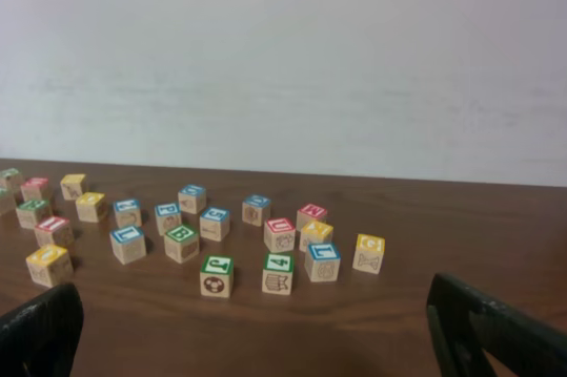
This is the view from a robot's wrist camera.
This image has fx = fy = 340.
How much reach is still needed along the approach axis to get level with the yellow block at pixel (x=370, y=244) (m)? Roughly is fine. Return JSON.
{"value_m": 0.26}
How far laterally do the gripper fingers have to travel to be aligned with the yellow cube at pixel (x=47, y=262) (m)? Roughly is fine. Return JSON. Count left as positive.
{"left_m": 0.21}
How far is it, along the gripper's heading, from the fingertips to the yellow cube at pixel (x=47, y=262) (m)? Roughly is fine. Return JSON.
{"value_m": 0.21}
